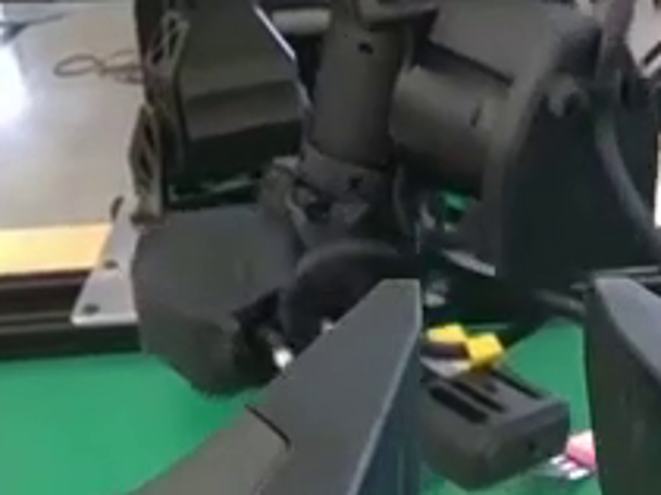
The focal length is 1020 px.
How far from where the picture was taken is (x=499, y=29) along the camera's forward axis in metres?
0.285

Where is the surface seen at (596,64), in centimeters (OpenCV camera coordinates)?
(7.4, -5.0, 27.1)

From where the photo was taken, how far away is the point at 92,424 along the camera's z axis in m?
0.521

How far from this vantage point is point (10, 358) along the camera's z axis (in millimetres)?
584

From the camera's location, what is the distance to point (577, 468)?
459 millimetres

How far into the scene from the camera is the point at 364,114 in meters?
0.325

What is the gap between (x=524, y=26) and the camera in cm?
27.9

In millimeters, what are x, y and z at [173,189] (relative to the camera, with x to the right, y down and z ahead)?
(-78, -30, 525)

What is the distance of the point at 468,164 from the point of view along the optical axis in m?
0.285

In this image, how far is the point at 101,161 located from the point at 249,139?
258.4cm

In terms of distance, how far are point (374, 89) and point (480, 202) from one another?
62 millimetres

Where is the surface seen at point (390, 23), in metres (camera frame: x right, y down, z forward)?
(0.018, -0.068, 0.305)

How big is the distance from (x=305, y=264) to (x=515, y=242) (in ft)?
0.268

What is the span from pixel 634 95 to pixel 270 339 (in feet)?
0.442

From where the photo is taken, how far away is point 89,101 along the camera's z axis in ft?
11.687

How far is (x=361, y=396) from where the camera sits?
76mm
